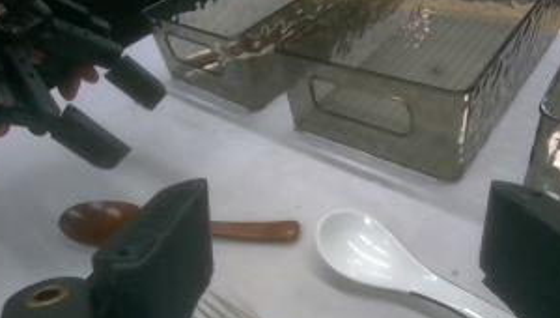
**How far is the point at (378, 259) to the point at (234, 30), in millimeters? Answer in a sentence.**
The distance separating the point at (378, 259) and the point at (234, 30) is roughly 387 mm.

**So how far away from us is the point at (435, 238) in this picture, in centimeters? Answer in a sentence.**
The point at (435, 238) has a depth from the camera of 24.7 cm.

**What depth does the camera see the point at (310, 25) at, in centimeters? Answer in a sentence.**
The distance between the lens and the point at (310, 25) is 34.1 cm.

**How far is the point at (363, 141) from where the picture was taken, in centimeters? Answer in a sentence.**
The point at (363, 141) lies at roughly 30.9 cm from the camera.

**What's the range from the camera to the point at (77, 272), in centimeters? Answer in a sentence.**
In camera coordinates, the point at (77, 272) has a depth of 29.6 cm.

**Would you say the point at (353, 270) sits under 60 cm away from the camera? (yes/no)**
Yes

